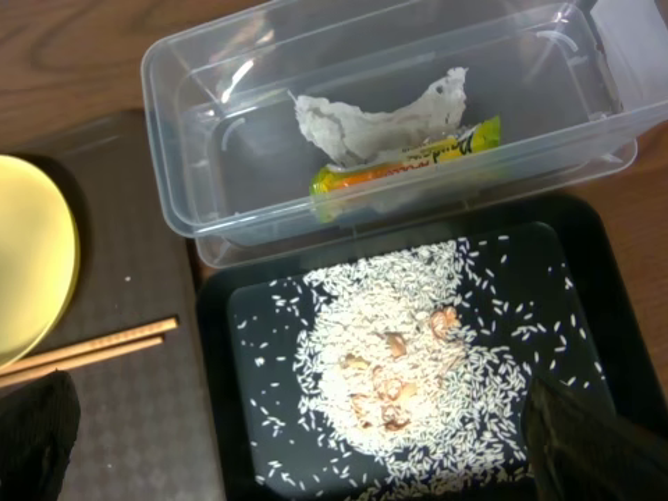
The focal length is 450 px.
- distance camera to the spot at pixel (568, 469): 3 in.
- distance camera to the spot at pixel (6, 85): 16 in.
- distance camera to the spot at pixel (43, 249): 14 in.
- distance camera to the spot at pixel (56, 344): 14 in.
